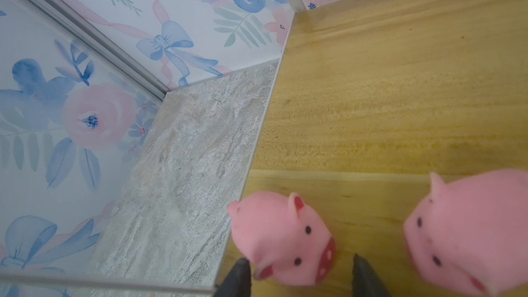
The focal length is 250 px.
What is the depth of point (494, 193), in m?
0.072
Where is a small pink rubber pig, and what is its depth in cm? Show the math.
Position in the image: (494, 229)
Opposite edges: (478, 295), (506, 169)
Span in pixels = √((506 − 478)² + (295 − 169)²) = 129 px
Real span ≈ 3.5 cm
Distance from the camera = focal length × real span ÷ span in pixels = 250 × 3.5 ÷ 129 = 6.8 cm
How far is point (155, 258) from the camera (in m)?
0.368
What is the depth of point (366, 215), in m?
0.110
